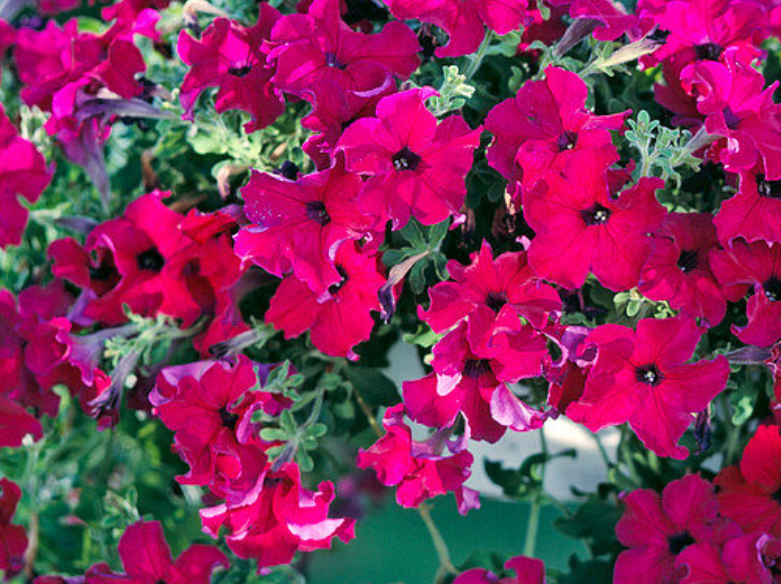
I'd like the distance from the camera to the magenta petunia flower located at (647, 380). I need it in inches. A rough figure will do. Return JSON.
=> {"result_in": 34}
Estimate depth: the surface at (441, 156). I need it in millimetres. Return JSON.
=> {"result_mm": 854}
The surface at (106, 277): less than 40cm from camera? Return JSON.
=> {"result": false}
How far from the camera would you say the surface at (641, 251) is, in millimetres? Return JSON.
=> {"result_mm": 857}
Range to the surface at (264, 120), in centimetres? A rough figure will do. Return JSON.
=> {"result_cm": 91}
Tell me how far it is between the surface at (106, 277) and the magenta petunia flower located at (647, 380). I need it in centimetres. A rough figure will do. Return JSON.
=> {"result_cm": 24}
